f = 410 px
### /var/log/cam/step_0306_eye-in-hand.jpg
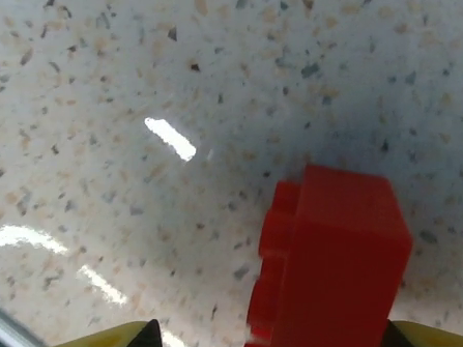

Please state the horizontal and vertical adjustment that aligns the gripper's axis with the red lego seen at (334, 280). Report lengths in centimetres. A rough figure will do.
Right 1 centimeter; up 3 centimeters.
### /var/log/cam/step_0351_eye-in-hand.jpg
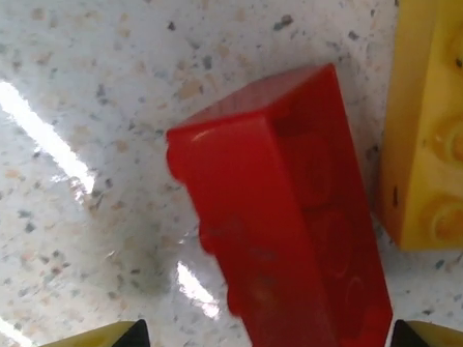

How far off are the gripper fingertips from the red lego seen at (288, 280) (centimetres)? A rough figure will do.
~3 centimeters.
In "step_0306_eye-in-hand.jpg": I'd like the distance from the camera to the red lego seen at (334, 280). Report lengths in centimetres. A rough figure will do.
~7 centimeters.
